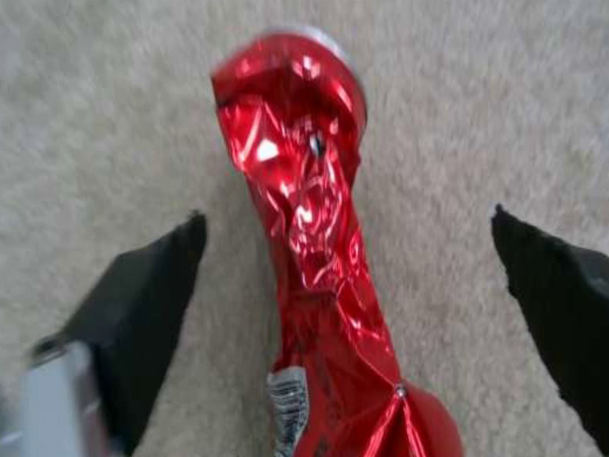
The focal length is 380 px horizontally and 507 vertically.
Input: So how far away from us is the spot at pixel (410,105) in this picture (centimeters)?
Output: 17.0 centimeters
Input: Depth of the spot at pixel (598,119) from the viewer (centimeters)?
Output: 17.1 centimeters
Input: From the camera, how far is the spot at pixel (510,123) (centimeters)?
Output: 16.9 centimeters
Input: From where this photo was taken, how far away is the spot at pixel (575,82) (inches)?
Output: 7.0 inches
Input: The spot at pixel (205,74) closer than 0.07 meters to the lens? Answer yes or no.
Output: no
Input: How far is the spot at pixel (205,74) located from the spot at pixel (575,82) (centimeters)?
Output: 17.4 centimeters
